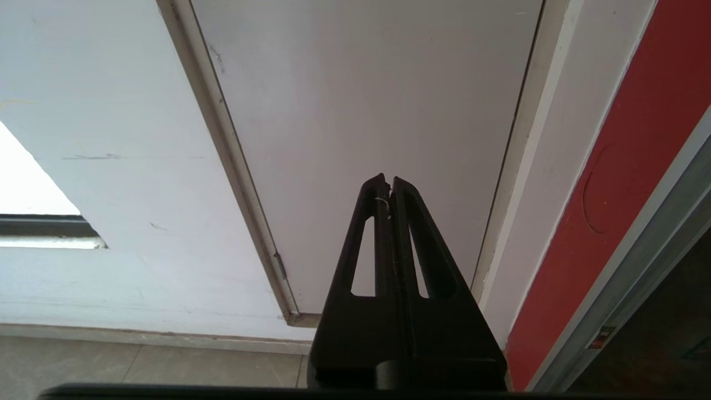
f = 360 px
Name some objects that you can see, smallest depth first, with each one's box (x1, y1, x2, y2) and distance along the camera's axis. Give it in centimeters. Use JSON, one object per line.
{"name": "white door", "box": [194, 0, 540, 313], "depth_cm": 62.3}
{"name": "window", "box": [0, 122, 106, 249], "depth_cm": 98.5}

